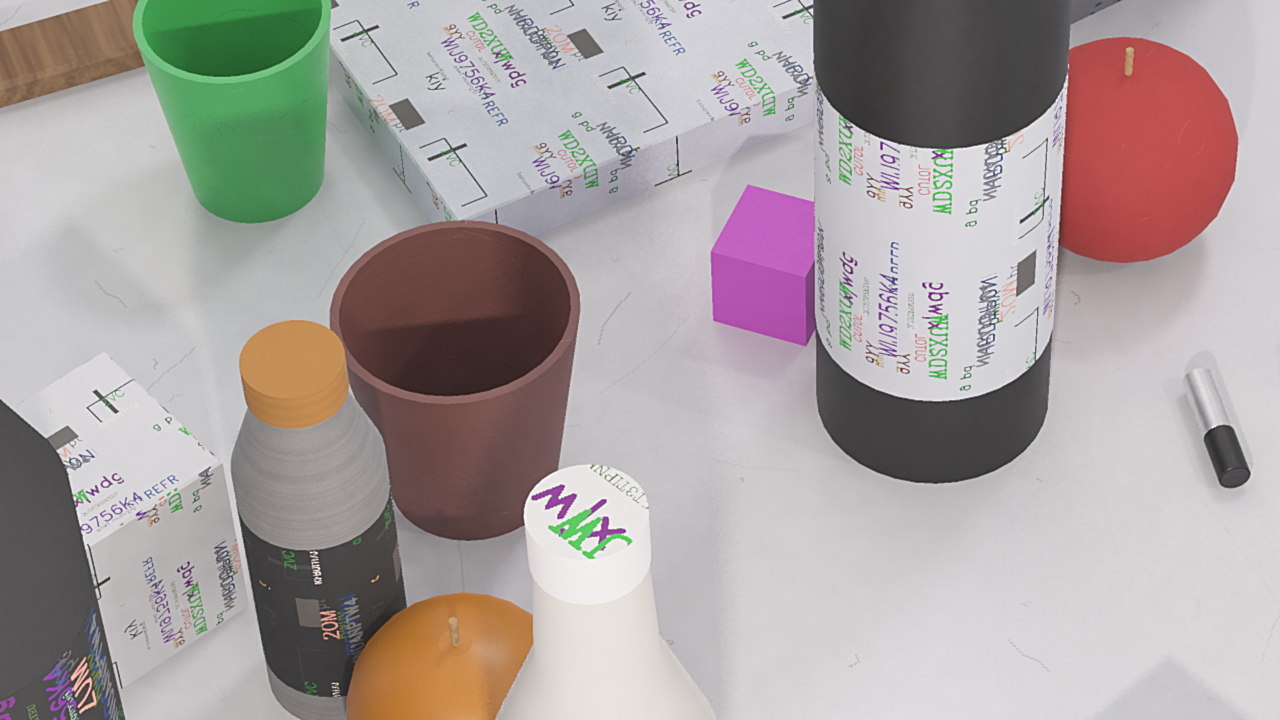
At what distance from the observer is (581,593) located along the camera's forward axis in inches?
35.73

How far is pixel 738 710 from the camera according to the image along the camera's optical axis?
3.789 ft

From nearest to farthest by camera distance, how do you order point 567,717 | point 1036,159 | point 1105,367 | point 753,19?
1. point 567,717
2. point 1036,159
3. point 1105,367
4. point 753,19

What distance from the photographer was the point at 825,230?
116.1 centimetres

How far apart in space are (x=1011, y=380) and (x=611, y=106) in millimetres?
197

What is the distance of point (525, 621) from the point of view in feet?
3.638

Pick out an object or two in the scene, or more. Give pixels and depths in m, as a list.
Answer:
- block [766,266]: 1.235 m
- bottle [312,516]: 1.084 m

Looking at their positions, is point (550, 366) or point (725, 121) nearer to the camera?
point (550, 366)

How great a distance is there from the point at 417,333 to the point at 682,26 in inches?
7.28

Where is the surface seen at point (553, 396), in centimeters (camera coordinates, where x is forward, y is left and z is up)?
(116.4, 2.7, -1.1)

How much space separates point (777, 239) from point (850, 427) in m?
0.073

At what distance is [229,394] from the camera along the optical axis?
4.106 feet

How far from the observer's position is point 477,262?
1198 millimetres

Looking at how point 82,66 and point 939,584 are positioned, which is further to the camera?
point 82,66

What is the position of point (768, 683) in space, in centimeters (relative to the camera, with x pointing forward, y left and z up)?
(116.1, -4.0, -9.9)

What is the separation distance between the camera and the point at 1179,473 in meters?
1.212

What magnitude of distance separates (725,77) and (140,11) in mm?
204

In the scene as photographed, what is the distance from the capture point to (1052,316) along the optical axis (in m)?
1.197
